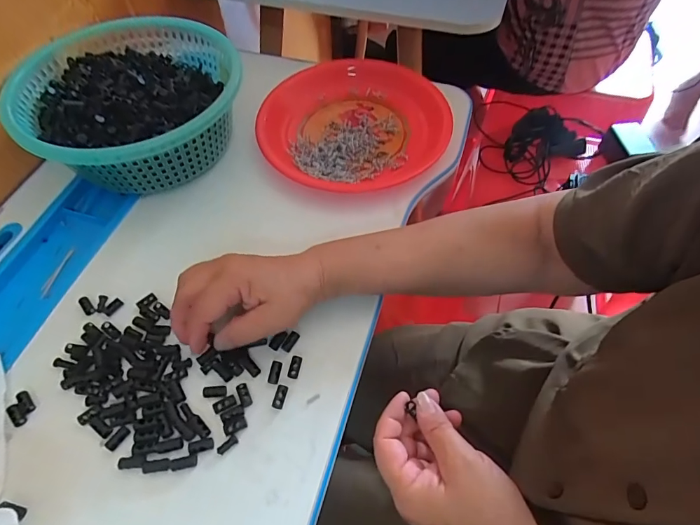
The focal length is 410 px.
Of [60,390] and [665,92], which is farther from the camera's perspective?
[665,92]

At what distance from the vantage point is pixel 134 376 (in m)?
0.354

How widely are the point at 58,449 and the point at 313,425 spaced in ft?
0.663

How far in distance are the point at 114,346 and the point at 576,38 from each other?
0.913m

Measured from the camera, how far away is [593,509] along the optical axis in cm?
26.9

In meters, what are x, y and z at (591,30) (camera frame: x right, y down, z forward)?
(0.452, -0.435, 0.768)

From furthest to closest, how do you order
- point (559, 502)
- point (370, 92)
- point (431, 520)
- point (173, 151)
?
point (370, 92)
point (173, 151)
point (559, 502)
point (431, 520)

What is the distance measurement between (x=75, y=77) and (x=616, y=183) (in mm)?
571

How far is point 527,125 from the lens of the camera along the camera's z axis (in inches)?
30.95

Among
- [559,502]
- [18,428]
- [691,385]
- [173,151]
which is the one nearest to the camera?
[691,385]

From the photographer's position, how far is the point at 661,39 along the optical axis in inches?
56.84

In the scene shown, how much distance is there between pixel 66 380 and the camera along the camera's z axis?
1.158 ft

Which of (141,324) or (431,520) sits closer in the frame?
(431,520)

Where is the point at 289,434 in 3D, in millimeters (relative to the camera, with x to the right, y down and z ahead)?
(-48, 137, 331)

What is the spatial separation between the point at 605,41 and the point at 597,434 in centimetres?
80.6

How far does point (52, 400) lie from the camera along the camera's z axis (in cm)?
34.7

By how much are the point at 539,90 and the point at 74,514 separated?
40.14 inches

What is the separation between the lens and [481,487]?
264 millimetres

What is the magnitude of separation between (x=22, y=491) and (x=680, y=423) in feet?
1.469

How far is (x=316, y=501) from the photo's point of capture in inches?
12.09

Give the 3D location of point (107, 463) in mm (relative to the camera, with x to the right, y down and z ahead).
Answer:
(-187, 155, 319)

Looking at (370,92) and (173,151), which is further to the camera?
(370,92)

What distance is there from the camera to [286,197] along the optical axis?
45.4 cm
